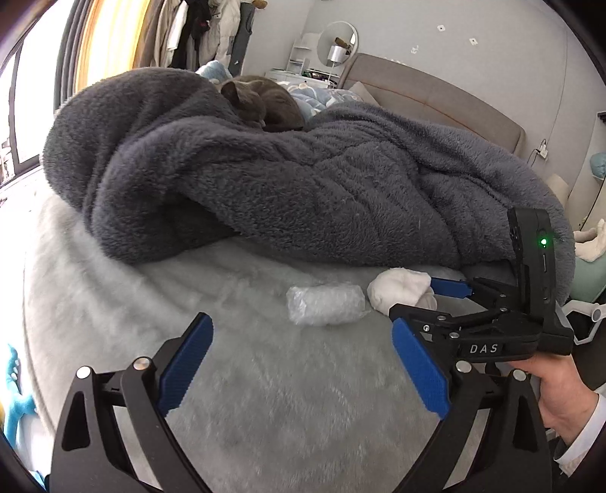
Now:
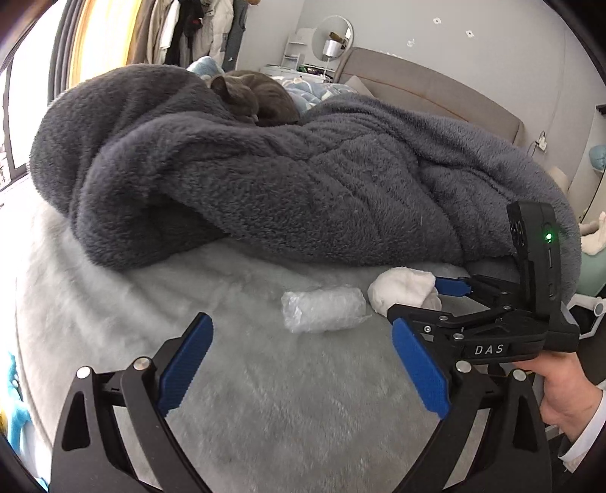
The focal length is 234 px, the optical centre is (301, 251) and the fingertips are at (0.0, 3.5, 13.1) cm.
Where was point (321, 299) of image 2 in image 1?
[323, 293]
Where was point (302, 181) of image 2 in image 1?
[308, 185]
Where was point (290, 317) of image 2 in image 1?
[295, 310]
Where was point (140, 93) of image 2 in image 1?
[156, 96]
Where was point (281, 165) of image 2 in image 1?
[289, 170]
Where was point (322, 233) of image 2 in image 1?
[326, 234]
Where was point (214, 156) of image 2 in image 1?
[228, 159]
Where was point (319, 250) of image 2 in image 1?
[322, 250]
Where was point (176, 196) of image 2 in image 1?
[192, 195]
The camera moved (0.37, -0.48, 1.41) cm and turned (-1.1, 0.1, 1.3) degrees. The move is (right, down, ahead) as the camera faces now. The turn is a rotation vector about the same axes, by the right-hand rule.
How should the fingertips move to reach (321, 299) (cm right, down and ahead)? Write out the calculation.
In image 1: (323, 293)
Lens distortion: small
Without the rotation = (323, 293) rotated by (1.1, -0.1, -1.3) degrees = (323, 288)
Disparity in y = 288 - 299 = -11 px
Pixels from centre = 288 - 251 = 37 px
Depth = (focal length · move down - pixels from centre · move ahead) / disparity = (234 · (-0.48) - 37 · 1.41) / (-11) = (-112.32 - 52.17) / (-11) = -164.49 / (-11) = 15.0 cm
Right of the camera = (x - centre x) · depth / focal length = (321 - 301) · 15.0 / 234 = 1.3 cm
Down from the camera = (y - centre y) · depth / focal length = (299 - 251) · 15.0 / 234 = 3.1 cm
From the fingertips = (right, down, depth) - fingertips = (1.3, 3.1, 15.0) - (0.0, 3.5, 13.1) = (1.3, -0.4, 1.9) cm
Between the fingers? no
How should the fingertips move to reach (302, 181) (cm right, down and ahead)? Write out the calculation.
In image 1: (308, 185)
Lens distortion: small
Without the rotation = (308, 185) rotated by (1.1, -0.1, -1.3) degrees = (306, 180)
Disparity in x = 306 - 302 = 4 px, too small to triangulate
Depth ≈ 19.6 cm
Right of the camera ≈ 0.1 cm
Down from the camera ≈ -6.1 cm
From the fingertips = (right, down, depth) - fingertips = (0.1, -6.1, 19.6) - (0.0, 3.5, 13.1) = (0.1, -9.6, 6.5) cm
Between the fingers? no
